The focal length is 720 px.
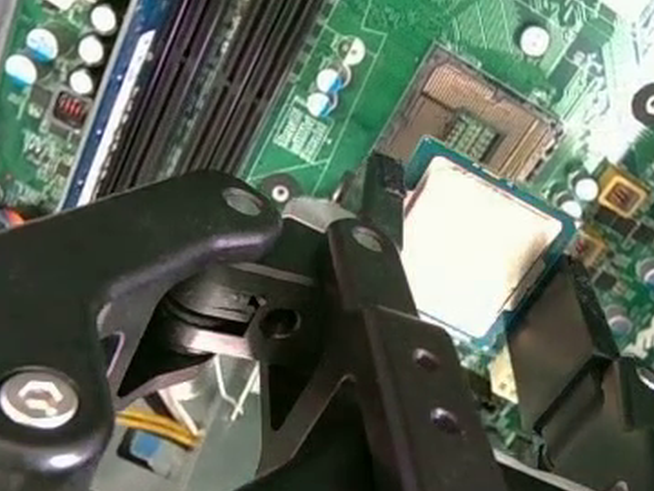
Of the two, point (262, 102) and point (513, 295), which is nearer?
point (513, 295)

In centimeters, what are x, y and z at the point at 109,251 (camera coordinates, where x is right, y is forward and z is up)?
(-2.5, 8.8, -0.1)

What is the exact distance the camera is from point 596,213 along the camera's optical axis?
20.0 centimetres

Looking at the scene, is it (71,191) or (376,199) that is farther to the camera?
(71,191)

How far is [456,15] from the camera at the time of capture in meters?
0.183

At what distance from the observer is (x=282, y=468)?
0.074 metres

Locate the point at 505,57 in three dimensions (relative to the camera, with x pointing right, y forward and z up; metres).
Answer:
(0.047, 0.186, 0.049)

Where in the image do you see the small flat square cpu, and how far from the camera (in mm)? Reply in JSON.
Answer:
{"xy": [480, 244], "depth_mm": 149}

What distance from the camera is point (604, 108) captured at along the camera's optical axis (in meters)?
0.188

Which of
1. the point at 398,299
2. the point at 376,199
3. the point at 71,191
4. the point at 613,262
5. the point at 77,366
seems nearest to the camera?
the point at 77,366

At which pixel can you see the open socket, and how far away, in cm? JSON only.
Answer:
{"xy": [471, 113], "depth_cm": 19.2}

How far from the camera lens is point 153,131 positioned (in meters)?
0.202

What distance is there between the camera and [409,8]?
18.4 centimetres

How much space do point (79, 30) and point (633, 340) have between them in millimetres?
182

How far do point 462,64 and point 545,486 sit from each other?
0.127m

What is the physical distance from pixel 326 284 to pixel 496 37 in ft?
0.352

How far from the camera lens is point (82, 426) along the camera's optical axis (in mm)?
66

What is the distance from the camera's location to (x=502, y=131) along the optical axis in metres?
0.193

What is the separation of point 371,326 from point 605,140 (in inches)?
5.11
